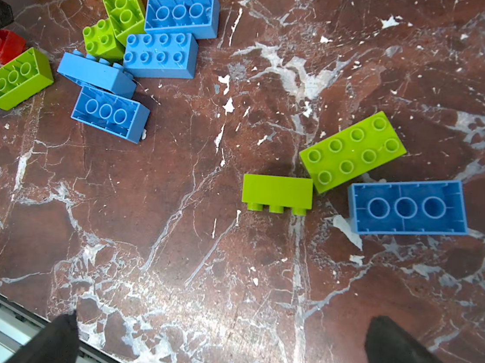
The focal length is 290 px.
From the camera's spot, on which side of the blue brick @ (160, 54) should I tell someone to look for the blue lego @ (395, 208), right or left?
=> right
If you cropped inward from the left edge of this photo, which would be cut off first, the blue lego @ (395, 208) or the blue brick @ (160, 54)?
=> the blue brick
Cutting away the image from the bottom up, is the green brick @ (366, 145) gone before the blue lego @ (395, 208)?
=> no
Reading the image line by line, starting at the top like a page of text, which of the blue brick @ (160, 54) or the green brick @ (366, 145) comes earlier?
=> the blue brick
